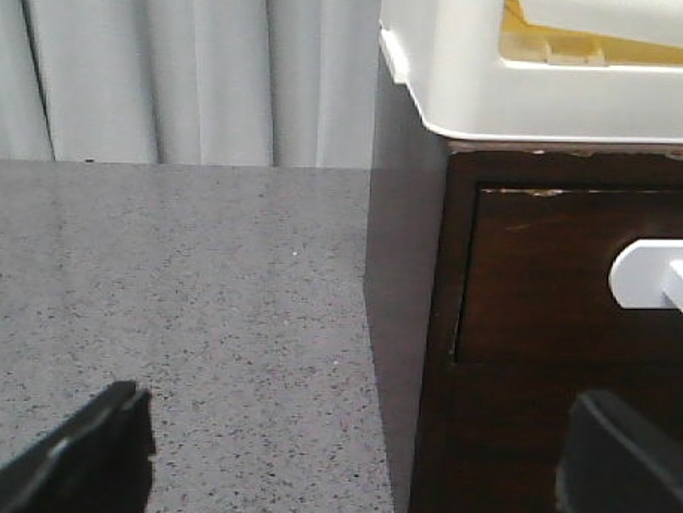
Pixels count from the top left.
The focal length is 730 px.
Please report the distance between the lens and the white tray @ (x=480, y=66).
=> 0.253 m
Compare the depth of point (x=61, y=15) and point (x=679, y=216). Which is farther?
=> point (x=61, y=15)
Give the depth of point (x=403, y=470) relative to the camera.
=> 0.353 m
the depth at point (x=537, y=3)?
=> 0.246 m
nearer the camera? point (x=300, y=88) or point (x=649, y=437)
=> point (x=649, y=437)
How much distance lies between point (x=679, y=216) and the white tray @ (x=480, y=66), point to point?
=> 0.096 m
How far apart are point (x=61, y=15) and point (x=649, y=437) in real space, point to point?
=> 0.756 m
